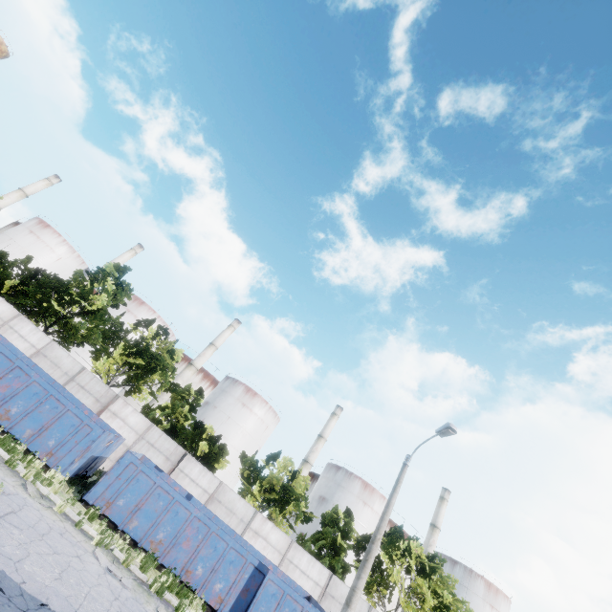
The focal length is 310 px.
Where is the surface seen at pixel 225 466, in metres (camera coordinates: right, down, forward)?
(-6.35, 12.59, 24.05)

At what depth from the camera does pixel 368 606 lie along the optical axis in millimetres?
18859

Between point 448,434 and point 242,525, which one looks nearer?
point 448,434

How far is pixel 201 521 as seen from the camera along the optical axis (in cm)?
1284

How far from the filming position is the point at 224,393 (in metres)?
51.7

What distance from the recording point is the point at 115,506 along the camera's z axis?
12.2m

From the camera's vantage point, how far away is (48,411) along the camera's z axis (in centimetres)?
1295

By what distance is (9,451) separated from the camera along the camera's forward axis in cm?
1073

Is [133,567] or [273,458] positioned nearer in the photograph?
[133,567]

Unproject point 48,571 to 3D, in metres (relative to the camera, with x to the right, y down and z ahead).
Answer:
(-5.94, 6.12, 7.05)

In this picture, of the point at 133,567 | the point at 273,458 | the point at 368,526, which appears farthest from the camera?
the point at 368,526

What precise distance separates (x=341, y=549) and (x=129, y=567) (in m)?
18.7

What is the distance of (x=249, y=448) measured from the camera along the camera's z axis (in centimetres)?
4934

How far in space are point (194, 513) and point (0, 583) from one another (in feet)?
26.6

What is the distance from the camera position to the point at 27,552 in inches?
280

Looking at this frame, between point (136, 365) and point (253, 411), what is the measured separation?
3168cm

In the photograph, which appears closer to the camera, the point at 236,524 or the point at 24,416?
the point at 24,416

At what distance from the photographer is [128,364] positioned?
22000 mm

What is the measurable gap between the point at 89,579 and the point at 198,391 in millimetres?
21460

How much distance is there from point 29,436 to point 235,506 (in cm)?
1211

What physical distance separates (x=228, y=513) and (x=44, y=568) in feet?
45.2

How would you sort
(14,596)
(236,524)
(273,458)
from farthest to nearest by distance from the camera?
(273,458), (236,524), (14,596)

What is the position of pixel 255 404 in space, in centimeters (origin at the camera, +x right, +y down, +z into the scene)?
(-837, 1635, 5103)
